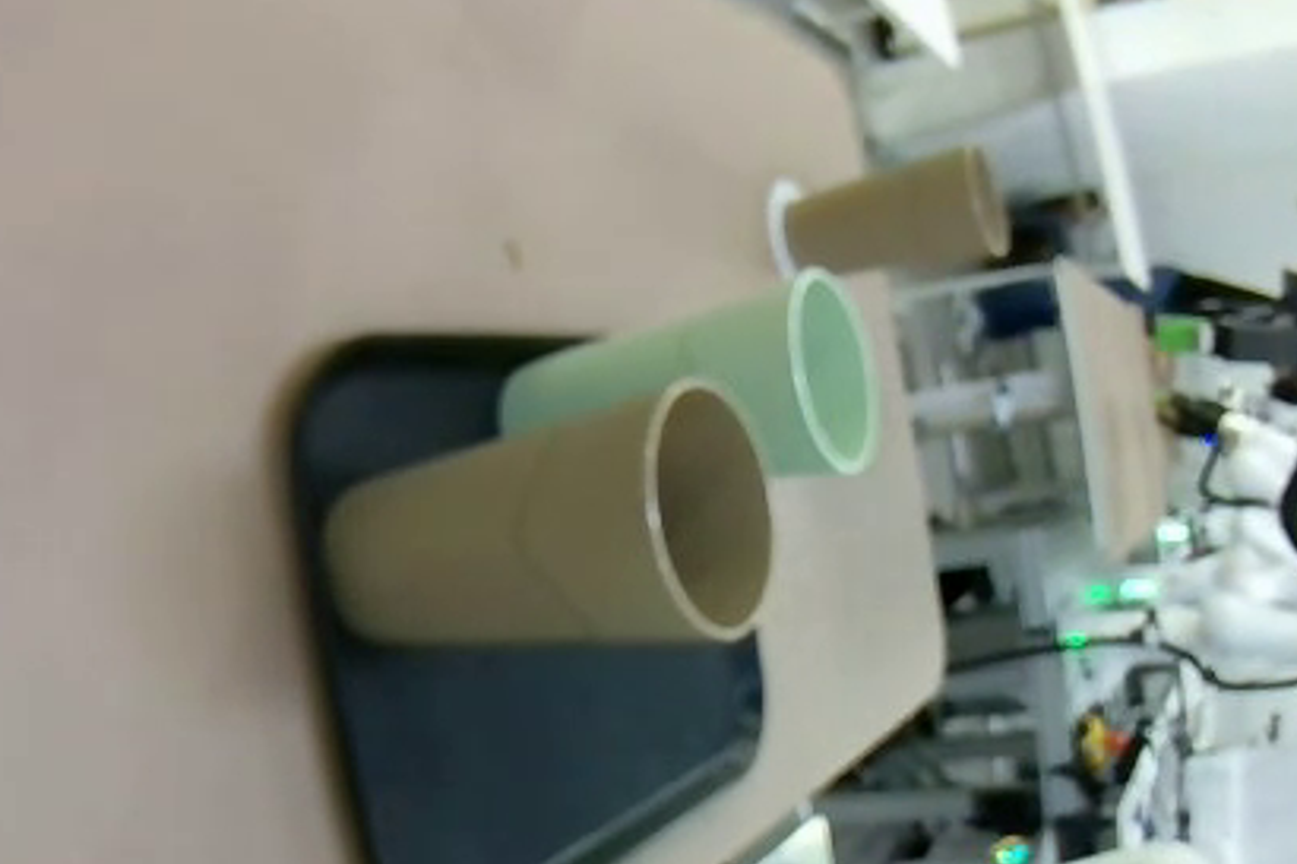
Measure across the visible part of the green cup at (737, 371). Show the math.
Physical size ≈ 16.6 cm
Opposite edges: (517, 371), (874, 371)
Apparent size = 874 - 517 = 357 px
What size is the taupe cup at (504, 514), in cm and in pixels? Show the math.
Physical size ≈ 16.7 cm
Opposite edges: (326, 517), (766, 510)
Apparent size = √((766 - 326)² + (517 - 510)²) = 440 px
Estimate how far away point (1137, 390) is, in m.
2.605
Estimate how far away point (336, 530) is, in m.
0.430
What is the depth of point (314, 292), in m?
0.440
